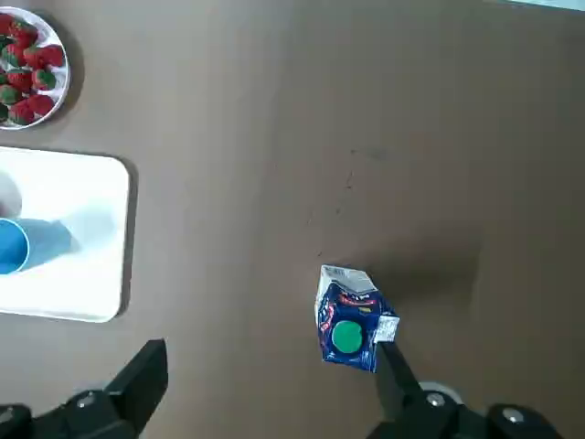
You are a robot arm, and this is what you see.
How far should the hand move laterally to line up with the carton @ 353,321? Measure in inches.
Right: 2.8 inches.
Along the gripper's pointing direction, would the carton @ 353,321 lie beyond a 4 inches advance? Yes or no?
Yes.
